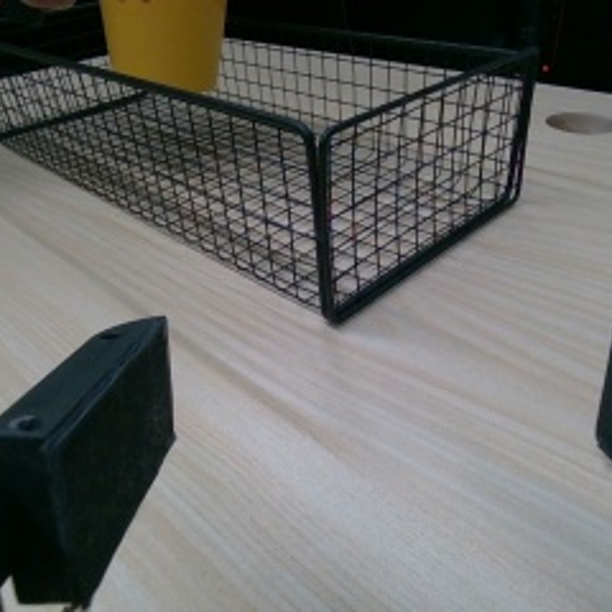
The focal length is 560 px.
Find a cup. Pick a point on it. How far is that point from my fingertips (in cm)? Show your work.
Where the fingertips would meet: pixel (374, 338), depth ≈ 11.2 cm
Cup: pixel (164, 42), depth ≈ 30.7 cm
Ahead = object depth - fingertip depth = 30.7 - 11.2 = 19.5 cm
Right of the fingertips ≈ -10.1 cm
Down from the fingertips ≈ -15.3 cm
Total distance = √(ahead² + right² + down²) = √(19.5² + (-10.1)² + (-15.3)²) = 26.8 cm
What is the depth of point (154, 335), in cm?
8.2
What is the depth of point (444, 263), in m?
0.254
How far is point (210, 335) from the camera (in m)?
0.219
